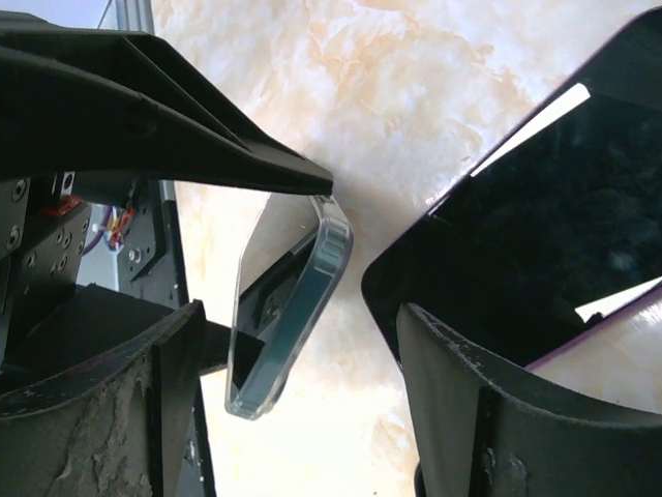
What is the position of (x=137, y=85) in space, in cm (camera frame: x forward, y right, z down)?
(13.0, -5.8, -4.8)

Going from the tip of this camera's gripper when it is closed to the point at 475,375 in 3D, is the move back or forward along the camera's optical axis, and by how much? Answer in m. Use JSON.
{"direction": "back", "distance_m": 0.062}

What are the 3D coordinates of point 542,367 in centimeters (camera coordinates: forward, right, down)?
(15.6, 7.3, 4.1)

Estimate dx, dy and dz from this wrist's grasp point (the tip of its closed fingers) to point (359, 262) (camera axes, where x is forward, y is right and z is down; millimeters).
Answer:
(75, 24, -15)

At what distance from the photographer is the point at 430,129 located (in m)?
0.200

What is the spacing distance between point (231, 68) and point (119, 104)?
267 mm

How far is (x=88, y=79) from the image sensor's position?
0.084 meters

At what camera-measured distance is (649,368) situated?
0.443ft

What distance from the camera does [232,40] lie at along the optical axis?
0.338 m

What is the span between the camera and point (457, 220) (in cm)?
17.7

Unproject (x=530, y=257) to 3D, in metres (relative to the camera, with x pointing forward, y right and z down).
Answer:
(0.156, 0.068, 0.003)

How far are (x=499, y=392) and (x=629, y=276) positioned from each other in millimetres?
85

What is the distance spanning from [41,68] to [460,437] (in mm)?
101

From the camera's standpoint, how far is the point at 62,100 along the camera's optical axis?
0.080 meters

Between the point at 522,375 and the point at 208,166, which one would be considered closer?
the point at 522,375

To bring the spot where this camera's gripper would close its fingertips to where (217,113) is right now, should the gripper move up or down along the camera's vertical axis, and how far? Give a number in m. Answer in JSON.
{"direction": "up", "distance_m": 0.068}

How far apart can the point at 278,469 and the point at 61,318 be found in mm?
153

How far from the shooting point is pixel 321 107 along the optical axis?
0.256 metres

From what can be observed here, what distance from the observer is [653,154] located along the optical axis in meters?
0.134

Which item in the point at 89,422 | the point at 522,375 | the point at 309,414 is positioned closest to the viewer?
the point at 89,422

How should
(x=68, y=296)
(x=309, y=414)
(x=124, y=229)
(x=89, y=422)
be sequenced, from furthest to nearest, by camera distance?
(x=124, y=229) > (x=309, y=414) > (x=68, y=296) > (x=89, y=422)

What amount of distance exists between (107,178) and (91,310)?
0.273 metres

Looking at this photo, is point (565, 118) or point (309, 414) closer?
point (565, 118)

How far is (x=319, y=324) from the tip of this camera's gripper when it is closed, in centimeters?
9.4

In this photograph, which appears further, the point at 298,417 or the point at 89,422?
the point at 298,417

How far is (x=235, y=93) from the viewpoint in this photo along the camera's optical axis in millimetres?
327

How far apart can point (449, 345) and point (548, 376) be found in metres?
0.073
